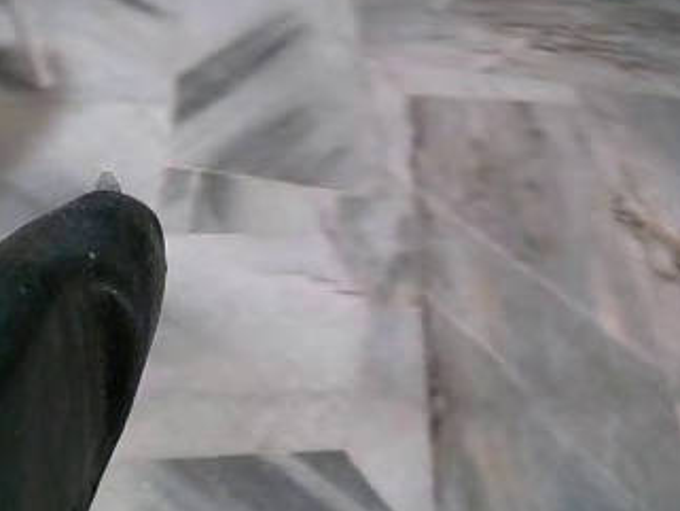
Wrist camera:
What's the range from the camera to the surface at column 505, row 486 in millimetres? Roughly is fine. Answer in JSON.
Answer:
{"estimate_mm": 950}
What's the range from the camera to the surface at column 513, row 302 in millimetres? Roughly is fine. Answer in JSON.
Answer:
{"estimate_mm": 1126}
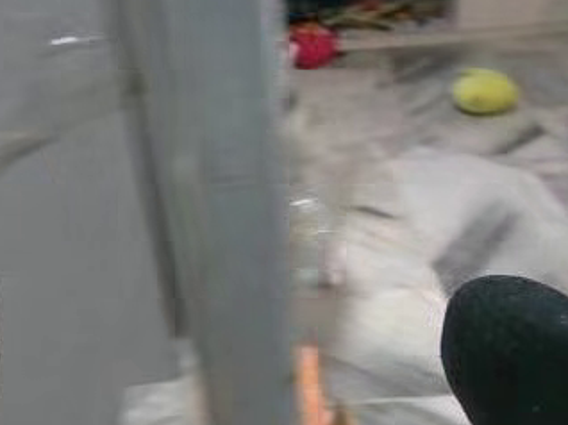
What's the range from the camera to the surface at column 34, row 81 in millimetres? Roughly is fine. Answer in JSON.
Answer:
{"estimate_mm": 200}
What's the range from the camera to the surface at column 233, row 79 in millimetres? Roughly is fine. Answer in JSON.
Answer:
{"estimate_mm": 193}
